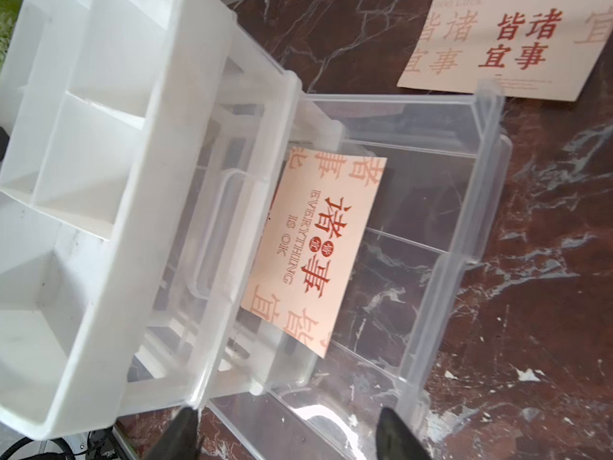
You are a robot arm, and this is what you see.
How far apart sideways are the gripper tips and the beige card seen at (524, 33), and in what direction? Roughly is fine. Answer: 0.20 m right
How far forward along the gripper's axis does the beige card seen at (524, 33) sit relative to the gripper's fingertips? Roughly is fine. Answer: 0.25 m
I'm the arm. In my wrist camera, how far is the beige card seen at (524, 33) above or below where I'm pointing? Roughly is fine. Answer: 0.11 m up
